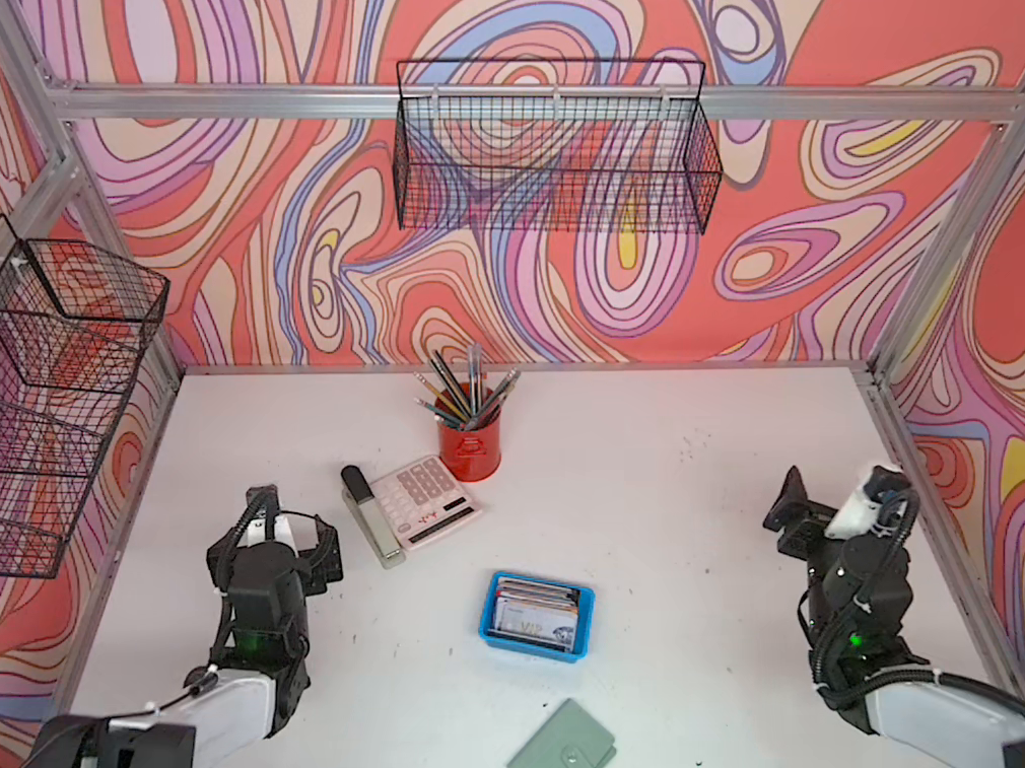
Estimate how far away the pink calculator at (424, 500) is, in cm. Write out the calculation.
Endpoints: (385, 519), (462, 480)
Physical span ≈ 12.3 cm
Apparent span = √((462 - 385)² + (519 - 480)²) = 86 px
Focal length ≈ 740 px
Depth = focal length · physical span / apparent span = 740 · 12.3 / 86 = 105.8 cm
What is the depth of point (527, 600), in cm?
92.6
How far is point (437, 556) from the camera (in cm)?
101.0
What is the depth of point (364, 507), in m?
1.011
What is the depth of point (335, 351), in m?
1.253
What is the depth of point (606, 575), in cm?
100.1
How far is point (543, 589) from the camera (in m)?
0.935
